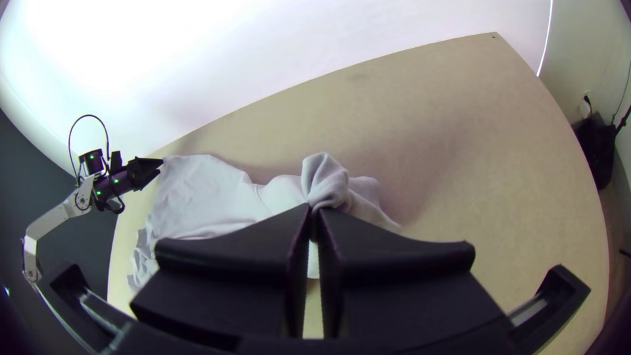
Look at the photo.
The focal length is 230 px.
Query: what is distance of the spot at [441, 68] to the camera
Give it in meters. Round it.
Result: Maybe 0.31 m.
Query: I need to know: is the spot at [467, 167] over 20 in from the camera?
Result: No.
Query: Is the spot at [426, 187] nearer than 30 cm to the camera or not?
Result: Yes.
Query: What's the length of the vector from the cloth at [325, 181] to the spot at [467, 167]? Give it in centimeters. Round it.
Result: Roughly 21 cm.
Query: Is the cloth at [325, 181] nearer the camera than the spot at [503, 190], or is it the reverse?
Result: the cloth at [325, 181]
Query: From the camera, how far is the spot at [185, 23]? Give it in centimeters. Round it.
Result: Depth: 33 cm.
